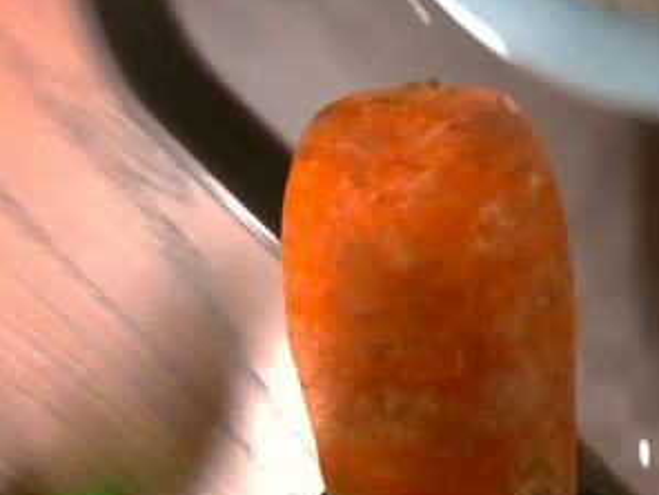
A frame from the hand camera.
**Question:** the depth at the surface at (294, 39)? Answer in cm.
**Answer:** The surface at (294, 39) appears at a camera distance of 16.7 cm.

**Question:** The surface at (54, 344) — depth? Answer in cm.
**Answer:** The range from the camera to the surface at (54, 344) is 22.1 cm.

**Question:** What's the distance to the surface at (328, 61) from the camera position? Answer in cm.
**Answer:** The distance from the camera to the surface at (328, 61) is 16.6 cm.

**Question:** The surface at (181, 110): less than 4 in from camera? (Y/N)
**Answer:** N.

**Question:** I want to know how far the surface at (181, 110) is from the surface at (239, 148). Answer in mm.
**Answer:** Measured in 3D, the distance from the surface at (181, 110) to the surface at (239, 148) is 15 mm.

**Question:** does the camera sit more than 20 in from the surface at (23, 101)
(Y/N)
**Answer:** N.

